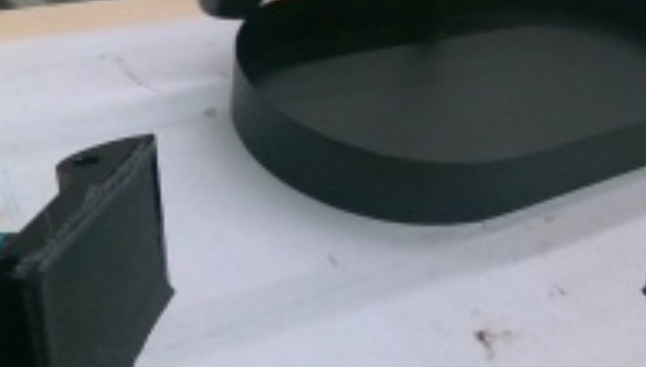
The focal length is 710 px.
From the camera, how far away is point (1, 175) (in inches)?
10.46

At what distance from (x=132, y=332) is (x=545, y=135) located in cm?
28.2

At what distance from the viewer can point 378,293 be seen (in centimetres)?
24.0

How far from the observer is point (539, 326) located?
0.778ft

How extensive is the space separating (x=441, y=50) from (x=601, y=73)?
3.77 inches

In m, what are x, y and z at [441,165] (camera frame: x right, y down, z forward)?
(0.043, -0.006, 0.254)

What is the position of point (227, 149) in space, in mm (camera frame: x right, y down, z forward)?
(-39, -14, 297)

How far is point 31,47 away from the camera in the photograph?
13.66 inches

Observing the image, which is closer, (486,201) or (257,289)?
(257,289)

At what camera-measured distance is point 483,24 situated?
424mm

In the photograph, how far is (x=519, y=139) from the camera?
0.33 metres

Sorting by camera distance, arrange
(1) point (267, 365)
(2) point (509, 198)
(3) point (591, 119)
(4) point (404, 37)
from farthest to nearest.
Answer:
1. (4) point (404, 37)
2. (3) point (591, 119)
3. (2) point (509, 198)
4. (1) point (267, 365)

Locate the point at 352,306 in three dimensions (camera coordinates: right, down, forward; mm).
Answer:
(10, 40, 234)

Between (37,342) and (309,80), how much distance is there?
0.28 m

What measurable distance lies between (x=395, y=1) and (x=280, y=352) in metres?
0.24

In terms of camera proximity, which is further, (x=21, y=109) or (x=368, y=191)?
(x=21, y=109)

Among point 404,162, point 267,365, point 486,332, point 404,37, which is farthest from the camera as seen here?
point 404,37

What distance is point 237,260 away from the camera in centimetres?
24.4

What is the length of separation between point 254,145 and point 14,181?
0.09 meters

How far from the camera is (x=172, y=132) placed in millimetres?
301

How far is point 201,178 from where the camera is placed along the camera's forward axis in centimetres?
27.9

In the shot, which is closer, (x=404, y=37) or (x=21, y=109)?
(x=21, y=109)
